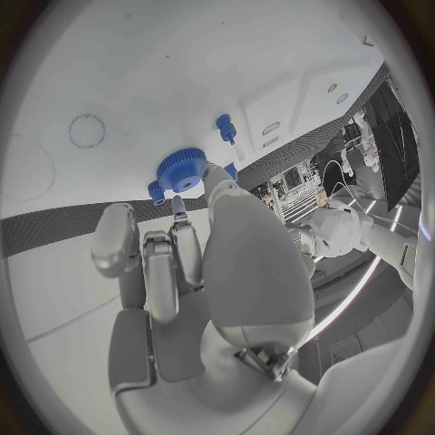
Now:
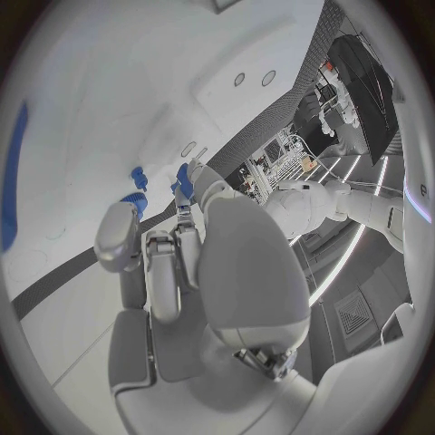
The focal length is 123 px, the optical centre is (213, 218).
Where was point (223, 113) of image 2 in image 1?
[305, 112]
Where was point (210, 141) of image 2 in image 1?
[280, 136]
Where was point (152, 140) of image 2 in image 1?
[261, 94]
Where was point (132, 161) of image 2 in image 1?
[234, 102]
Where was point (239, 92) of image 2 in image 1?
[323, 100]
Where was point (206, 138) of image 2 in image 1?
[281, 129]
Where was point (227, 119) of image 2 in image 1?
[303, 120]
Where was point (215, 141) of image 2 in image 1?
[282, 138]
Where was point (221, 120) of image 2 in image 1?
[300, 117]
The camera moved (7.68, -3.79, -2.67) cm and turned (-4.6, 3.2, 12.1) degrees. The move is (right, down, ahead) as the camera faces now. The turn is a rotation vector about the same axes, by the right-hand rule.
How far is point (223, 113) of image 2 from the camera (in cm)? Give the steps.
In image 1: (305, 112)
Lens distortion: too large to triangulate
Depth by eye: about 13.5 cm
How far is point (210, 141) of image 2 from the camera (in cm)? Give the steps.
In image 1: (280, 136)
Lens distortion: too large to triangulate
Depth by eye: about 18.3 cm
